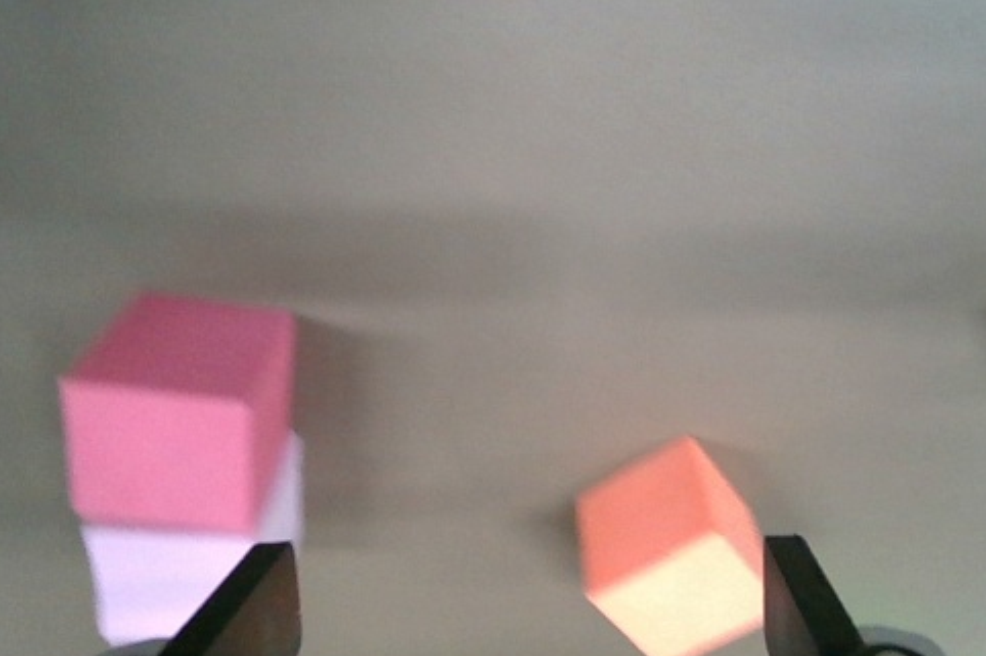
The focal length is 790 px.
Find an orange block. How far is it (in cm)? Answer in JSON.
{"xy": [671, 581], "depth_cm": 31.9}
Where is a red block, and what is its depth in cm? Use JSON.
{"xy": [176, 432], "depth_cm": 25.6}
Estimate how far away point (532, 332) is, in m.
0.33
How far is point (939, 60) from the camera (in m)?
0.29
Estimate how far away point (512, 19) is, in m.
0.27
